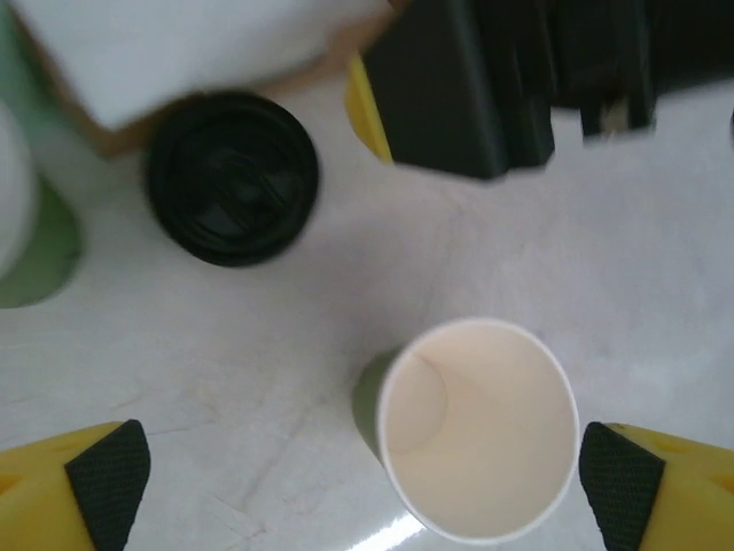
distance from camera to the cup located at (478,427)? 249 mm
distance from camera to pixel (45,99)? 254 mm
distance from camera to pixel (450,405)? 290 mm
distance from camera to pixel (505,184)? 331 mm
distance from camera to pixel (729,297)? 365 mm
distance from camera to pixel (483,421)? 248 mm
